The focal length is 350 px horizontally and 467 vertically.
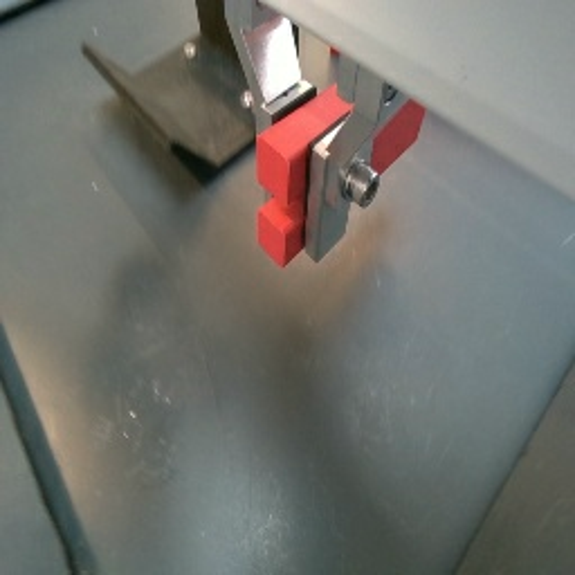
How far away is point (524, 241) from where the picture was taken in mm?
206

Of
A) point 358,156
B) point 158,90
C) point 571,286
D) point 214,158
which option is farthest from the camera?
point 158,90

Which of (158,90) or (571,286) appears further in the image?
(158,90)

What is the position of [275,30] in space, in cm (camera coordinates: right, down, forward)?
(-0.2, -6.9, 12.4)

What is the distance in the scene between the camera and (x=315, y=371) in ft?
0.577

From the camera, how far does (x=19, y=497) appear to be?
0.462 feet

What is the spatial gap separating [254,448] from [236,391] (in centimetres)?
2.3

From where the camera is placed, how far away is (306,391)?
17.2cm

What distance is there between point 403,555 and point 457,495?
3.1 centimetres

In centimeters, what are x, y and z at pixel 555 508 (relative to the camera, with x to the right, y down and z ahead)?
(9.9, 5.9, 12.5)

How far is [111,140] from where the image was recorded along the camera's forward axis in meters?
0.263

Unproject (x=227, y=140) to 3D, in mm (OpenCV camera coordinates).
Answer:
(-37, -78, 246)

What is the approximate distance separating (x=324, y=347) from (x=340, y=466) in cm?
4.5

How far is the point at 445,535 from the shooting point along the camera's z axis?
0.142m

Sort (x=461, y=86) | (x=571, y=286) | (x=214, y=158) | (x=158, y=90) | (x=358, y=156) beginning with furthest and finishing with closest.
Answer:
(x=158, y=90) > (x=214, y=158) > (x=571, y=286) > (x=358, y=156) > (x=461, y=86)

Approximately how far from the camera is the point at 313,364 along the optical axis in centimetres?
17.7

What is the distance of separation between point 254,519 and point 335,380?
0.060 meters

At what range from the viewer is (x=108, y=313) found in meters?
0.196

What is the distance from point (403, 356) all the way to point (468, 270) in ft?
0.195

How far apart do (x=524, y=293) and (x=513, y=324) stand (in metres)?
0.018

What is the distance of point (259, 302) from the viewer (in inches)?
7.69

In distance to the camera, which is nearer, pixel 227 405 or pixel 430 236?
pixel 227 405
